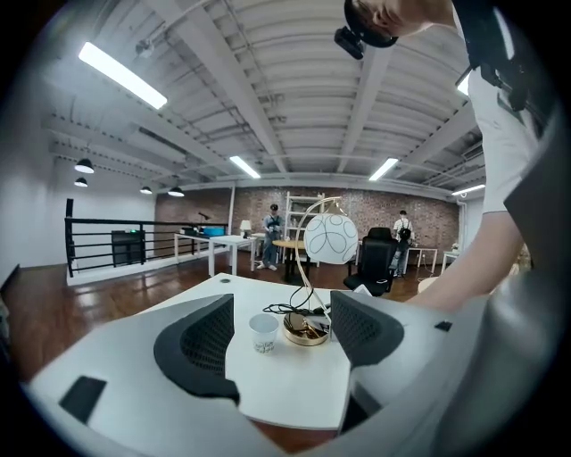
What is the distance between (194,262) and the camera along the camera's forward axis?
9.941 ft

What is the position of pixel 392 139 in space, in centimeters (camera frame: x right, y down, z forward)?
(230.8, -181.2, 209.9)

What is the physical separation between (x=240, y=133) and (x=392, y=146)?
342.1cm

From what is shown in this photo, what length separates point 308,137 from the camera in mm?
2626

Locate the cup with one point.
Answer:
(263, 332)

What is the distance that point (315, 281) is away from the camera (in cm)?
261.6

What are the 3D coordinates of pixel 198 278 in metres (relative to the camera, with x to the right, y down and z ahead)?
(-1.595, 1.018, 2.220)

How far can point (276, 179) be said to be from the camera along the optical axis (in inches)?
174.56

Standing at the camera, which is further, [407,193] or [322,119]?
[407,193]

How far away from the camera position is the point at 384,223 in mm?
3749

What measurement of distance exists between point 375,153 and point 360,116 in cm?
174.9

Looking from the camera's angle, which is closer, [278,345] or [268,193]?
[278,345]

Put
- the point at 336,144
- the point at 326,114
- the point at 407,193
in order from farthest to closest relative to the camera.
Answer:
the point at 407,193 > the point at 336,144 > the point at 326,114

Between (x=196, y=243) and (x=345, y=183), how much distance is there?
499.8cm

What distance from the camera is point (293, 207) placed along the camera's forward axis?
4349mm

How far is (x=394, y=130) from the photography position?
5.984 ft

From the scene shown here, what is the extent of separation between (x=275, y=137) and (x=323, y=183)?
2.188 meters

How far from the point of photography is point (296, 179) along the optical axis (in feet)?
14.115
